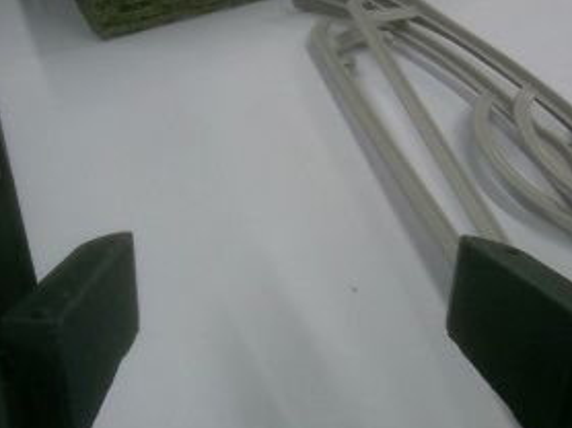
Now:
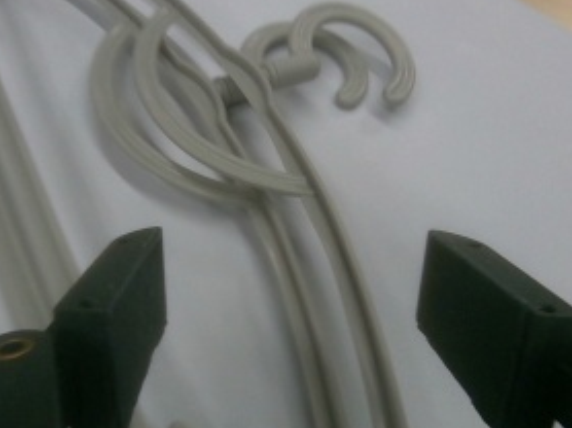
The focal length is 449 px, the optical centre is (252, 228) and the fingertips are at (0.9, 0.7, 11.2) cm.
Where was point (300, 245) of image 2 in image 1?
out of view
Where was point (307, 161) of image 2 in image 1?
out of view
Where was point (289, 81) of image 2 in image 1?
out of view
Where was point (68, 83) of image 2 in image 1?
[444, 128]
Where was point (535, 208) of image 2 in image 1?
out of view
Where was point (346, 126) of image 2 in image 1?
out of view
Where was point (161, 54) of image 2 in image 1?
[531, 121]
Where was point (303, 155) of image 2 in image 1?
out of view
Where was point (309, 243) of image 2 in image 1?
out of view
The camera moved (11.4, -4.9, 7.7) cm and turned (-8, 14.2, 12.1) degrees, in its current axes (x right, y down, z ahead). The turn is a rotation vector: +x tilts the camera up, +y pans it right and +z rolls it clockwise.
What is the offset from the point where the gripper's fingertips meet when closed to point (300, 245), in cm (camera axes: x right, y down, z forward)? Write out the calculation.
In image 1: out of view, so can't triangulate
Estimated depth: about 17.4 cm
Right of the camera = (x - centre x) * depth / focal length = (300 - 252) * 17.4 / 449 = 1.9 cm
Down from the camera = (y - centre y) * depth / focal length = (245 - 228) * 17.4 / 449 = 0.7 cm
From the fingertips = (right, down, depth) - fingertips = (1.9, 0.7, 17.4) - (0.9, 0.7, 11.2) = (1.0, 0.0, 6.2) cm
Would the fingertips close on that exact spot? no
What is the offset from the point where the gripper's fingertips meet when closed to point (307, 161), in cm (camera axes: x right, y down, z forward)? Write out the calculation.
In image 1: out of view, so can't triangulate
Estimated depth: about 17.9 cm
Right of the camera = (x - centre x) * depth / focal length = (307 - 252) * 17.9 / 449 = 2.2 cm
Down from the camera = (y - centre y) * depth / focal length = (161 - 228) * 17.9 / 449 = -2.7 cm
From the fingertips = (right, down, depth) - fingertips = (2.2, -2.7, 17.9) - (0.9, 0.7, 11.2) = (1.3, -3.4, 6.7) cm
Would the fingertips close on that exact spot? no
